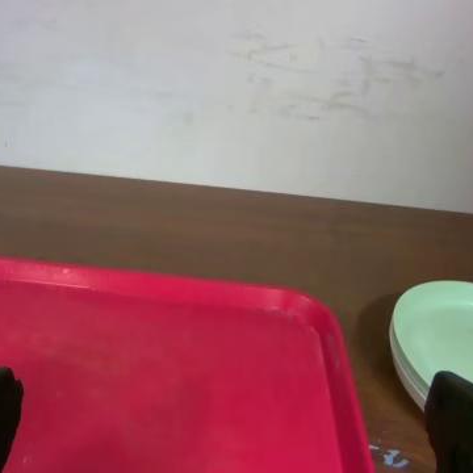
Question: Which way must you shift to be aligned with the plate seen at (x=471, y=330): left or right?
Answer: right

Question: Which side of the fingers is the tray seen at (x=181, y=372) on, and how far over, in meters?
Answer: 0.03 left

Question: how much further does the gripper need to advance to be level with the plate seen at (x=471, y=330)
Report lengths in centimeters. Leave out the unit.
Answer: 24

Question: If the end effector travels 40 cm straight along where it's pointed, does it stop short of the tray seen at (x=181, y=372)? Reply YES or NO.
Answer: NO.

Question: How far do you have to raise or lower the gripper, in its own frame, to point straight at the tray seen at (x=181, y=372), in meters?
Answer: 0.15 down

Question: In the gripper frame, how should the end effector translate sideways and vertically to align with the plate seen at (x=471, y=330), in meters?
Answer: 0.22 right, 0.16 down

